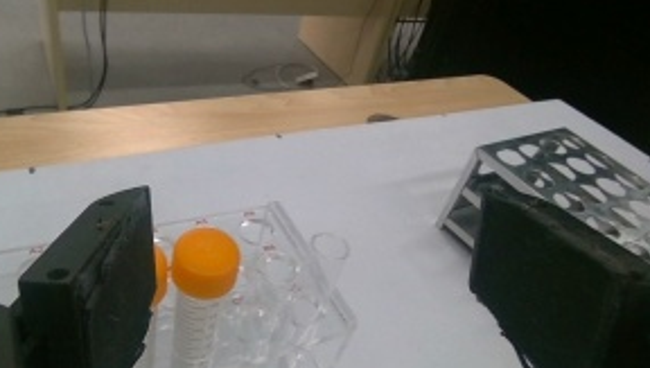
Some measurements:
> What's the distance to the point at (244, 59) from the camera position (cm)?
That's 207.3 centimetres.
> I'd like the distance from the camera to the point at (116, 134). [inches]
Around 16.0 inches.
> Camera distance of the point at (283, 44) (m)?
Its depth is about 2.289 metres.
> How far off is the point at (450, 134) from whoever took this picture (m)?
0.507 metres from the camera.
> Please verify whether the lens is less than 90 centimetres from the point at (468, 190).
yep
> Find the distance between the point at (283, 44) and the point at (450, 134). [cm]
It's about 190.5 centimetres.
